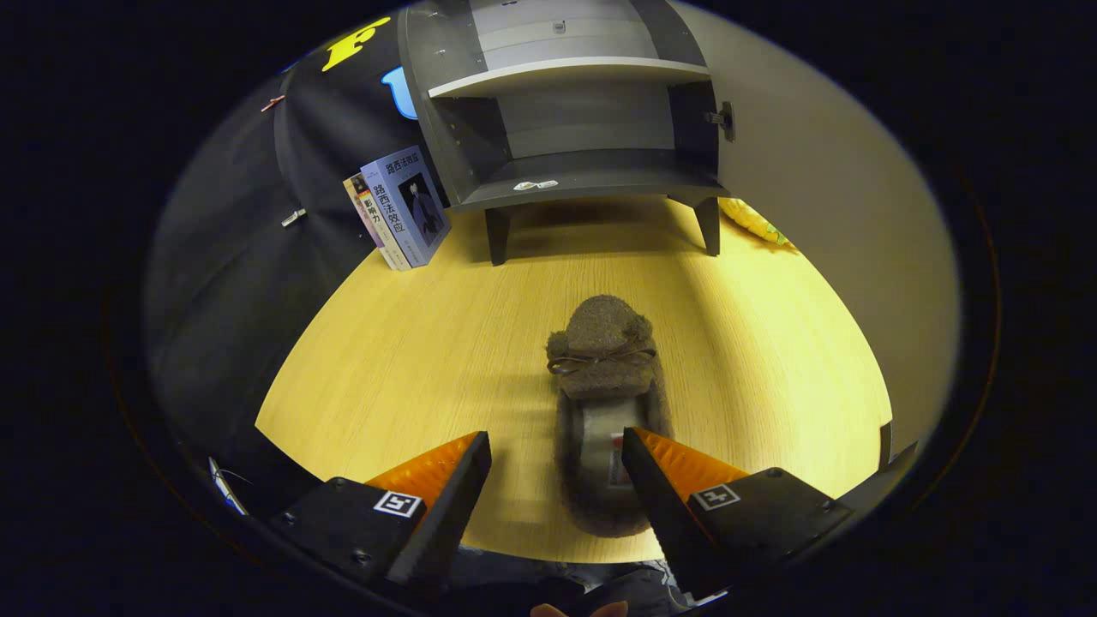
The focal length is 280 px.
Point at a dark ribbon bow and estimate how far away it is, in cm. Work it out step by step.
Location: (566, 365)
Edge pixels: (547, 367), (655, 353)
Size in the image = sqrt((655 - 547)^2 + (367 - 353)^2) = 109 px
Real size ≈ 7.8 cm
Distance from the camera = focal length * real size / size in the image = 280 * 7.8 / 109 = 20.0 cm
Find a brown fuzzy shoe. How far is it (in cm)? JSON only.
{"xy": [603, 361], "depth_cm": 19.2}
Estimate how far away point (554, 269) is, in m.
0.391
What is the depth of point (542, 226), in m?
0.505
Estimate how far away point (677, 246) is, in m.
0.388
